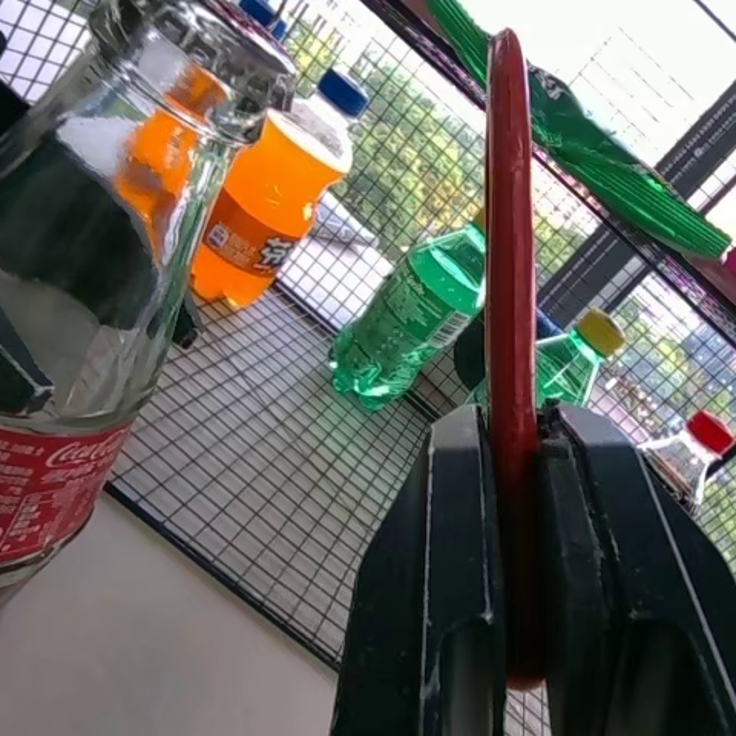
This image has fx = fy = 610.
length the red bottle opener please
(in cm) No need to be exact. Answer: 9 cm
